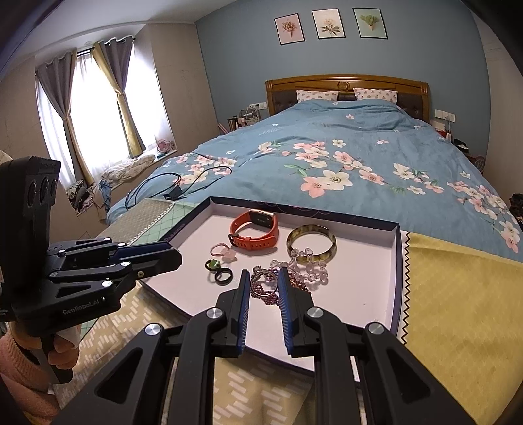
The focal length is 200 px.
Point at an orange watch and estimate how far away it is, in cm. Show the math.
Location: (260, 217)
Endpoints: (229, 229), (278, 229)
Apparent size = 278 − 229 = 49 px
True size ≈ 6.9 cm
Depth = focal length × true size / apparent size = 200 × 6.9 / 49 = 28.2 cm
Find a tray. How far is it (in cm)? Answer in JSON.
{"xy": [363, 291], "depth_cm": 18.0}
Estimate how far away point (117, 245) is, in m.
0.146
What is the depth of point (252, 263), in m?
0.240
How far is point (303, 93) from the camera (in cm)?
171.3
